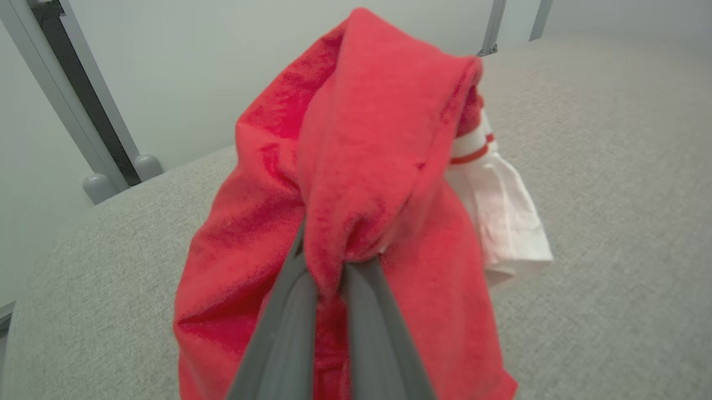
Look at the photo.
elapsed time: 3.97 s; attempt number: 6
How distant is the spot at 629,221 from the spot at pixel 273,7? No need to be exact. It's about 0.57m.
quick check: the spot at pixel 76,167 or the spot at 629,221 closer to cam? The spot at 629,221 is closer.
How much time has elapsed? 3.97 s
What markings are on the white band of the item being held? red stripes
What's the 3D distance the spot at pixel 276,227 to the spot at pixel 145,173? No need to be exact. It comes to 0.54m.
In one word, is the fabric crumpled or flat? crumpled
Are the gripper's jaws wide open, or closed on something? closed on the fabric
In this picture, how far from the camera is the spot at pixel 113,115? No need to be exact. That's 0.45m.
